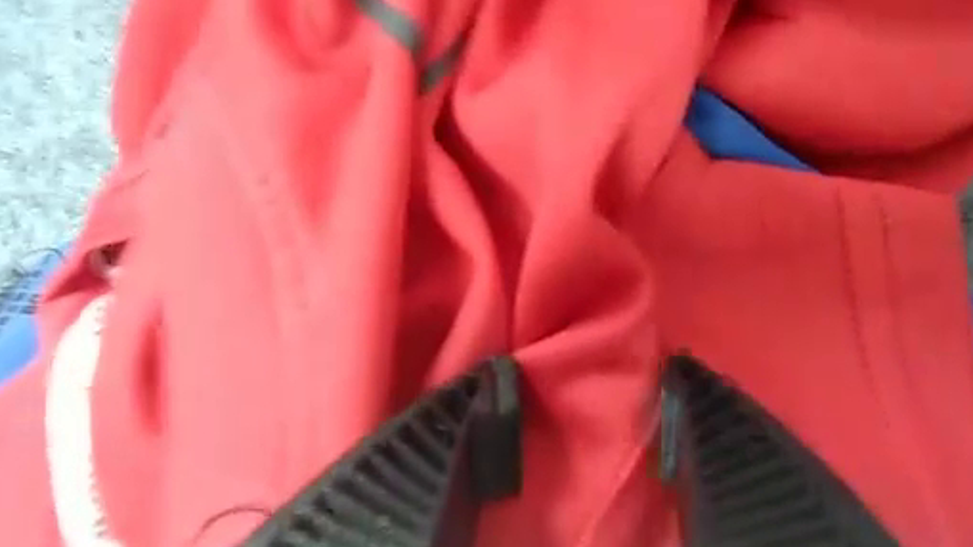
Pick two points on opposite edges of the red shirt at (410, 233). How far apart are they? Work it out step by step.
Actual size: about 15.7 cm
Endpoints: (83, 233), (960, 233)
Size in pixels = 960 - 83 = 877 px
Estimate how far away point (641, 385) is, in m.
0.12
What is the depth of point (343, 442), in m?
0.11
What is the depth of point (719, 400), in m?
0.11
